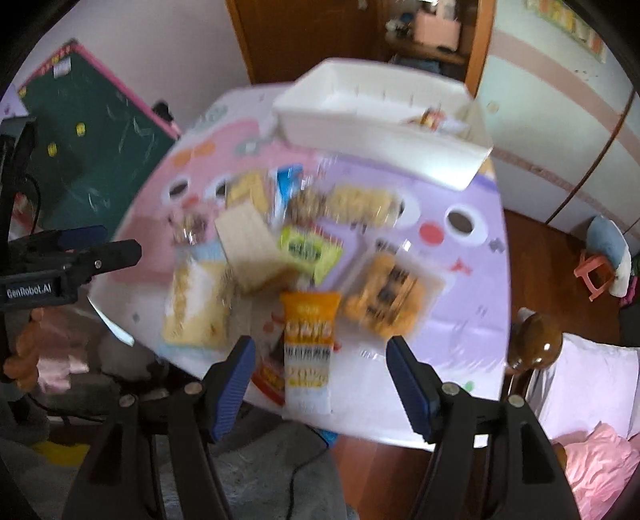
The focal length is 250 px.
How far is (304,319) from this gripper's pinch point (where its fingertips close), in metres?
0.076

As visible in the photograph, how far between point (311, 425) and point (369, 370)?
8.3 cm

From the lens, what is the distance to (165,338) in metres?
0.240

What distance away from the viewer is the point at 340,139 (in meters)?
0.311

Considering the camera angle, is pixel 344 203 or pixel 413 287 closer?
pixel 413 287

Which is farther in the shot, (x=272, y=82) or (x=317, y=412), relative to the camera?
(x=272, y=82)

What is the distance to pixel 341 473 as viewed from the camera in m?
0.715

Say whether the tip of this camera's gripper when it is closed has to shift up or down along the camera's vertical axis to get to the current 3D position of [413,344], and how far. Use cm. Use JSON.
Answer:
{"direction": "down", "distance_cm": 3.5}

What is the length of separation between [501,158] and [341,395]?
1.166 meters

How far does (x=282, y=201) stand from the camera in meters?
0.305

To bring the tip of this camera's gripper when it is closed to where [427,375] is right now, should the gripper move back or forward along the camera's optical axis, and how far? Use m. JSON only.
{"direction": "back", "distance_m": 0.048}

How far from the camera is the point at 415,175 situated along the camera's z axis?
1.050 ft

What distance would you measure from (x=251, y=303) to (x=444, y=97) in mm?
512

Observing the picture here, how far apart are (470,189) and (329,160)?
224 mm

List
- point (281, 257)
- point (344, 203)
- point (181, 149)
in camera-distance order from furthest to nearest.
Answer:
1. point (181, 149)
2. point (344, 203)
3. point (281, 257)

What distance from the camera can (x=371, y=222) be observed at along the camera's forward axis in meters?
0.274

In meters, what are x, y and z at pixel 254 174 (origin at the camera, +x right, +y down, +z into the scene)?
(-0.093, -0.143, 0.316)

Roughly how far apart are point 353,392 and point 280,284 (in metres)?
0.132

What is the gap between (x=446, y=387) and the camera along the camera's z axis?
0.240 feet

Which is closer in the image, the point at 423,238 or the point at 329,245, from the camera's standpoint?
the point at 329,245

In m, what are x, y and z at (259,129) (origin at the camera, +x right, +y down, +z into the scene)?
(-0.120, -0.288, 0.408)

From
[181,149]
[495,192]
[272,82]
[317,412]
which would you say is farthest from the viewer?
[272,82]

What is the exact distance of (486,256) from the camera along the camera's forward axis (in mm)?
262

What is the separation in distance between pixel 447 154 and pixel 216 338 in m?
0.349

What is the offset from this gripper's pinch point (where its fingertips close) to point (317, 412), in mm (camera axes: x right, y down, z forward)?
(-4, 89, 71)

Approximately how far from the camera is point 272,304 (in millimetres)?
268

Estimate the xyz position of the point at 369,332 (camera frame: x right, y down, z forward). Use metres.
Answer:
(0.050, 0.059, 0.247)
